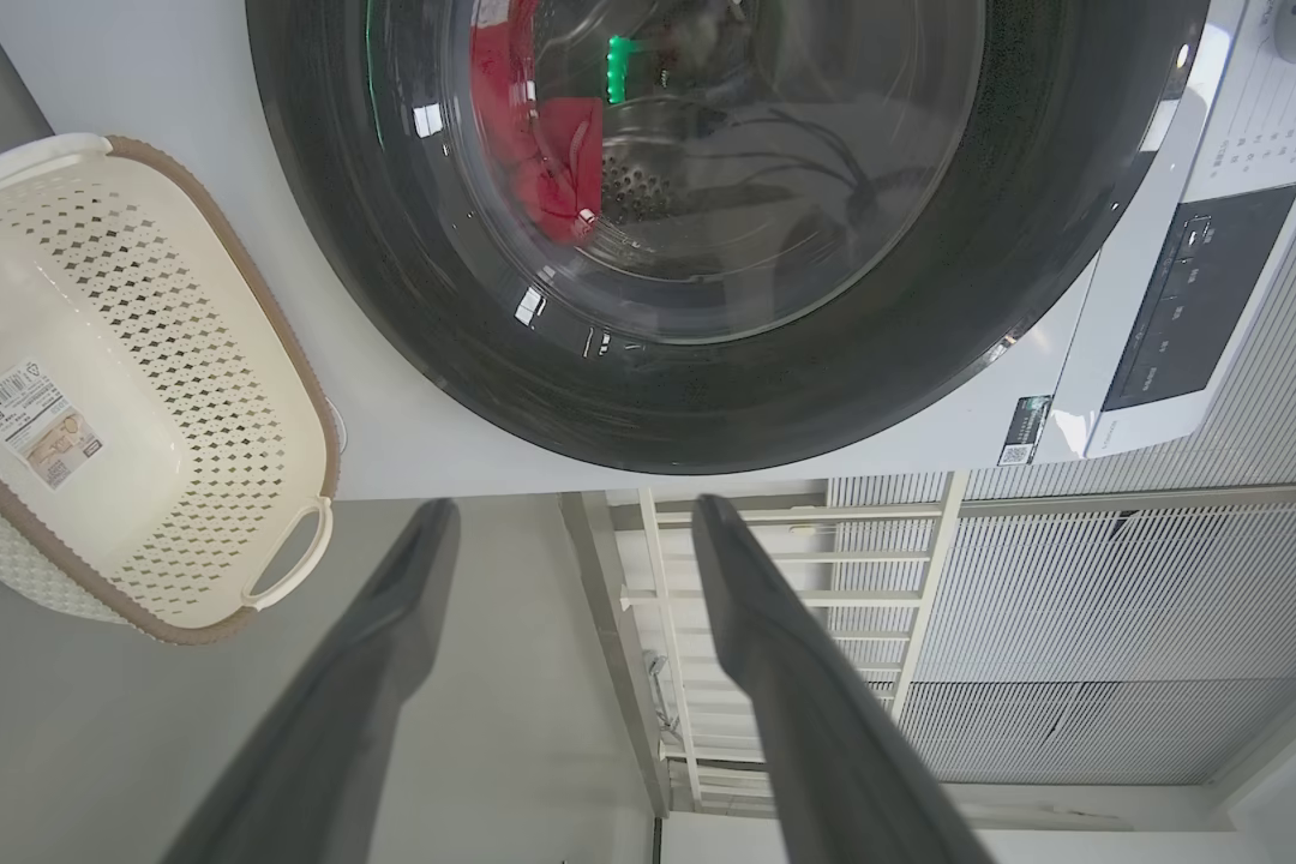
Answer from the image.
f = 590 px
How wide is the warning sticker at (22, 406), for grasping purposes? About 0.048 metres across.
How much distance separates the camera from the basket at (64, 385)? Maybe 0.408 metres.
Longest side of the warning sticker at (22, 406) — how long? That's around 0.076 metres.
